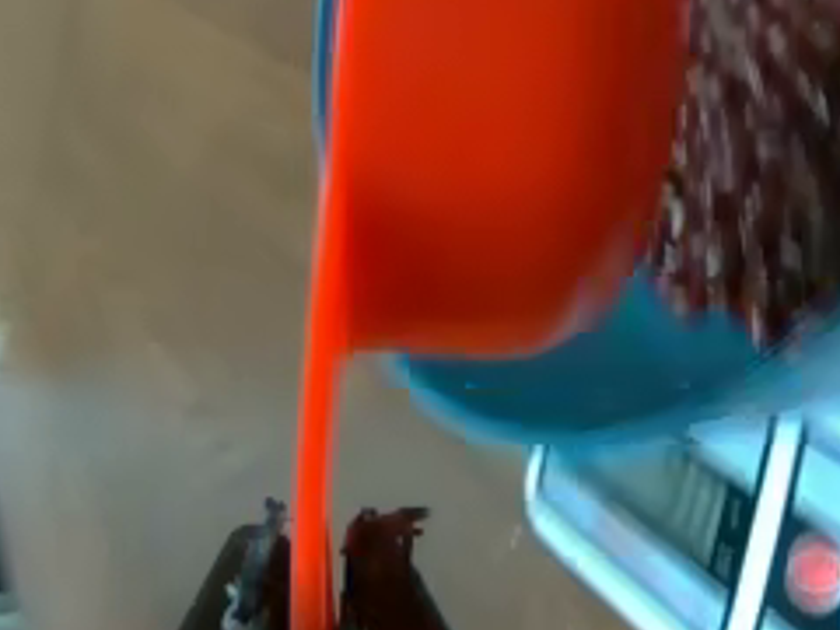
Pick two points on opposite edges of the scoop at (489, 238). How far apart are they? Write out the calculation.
Actual span ≈ 2.8 cm
Opposite edges: (320, 221), (634, 253)
Span in pixels = √((634 − 320)² + (253 − 221)²) = 316 px
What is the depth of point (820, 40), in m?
0.188
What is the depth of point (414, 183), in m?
0.091
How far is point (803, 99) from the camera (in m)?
0.189
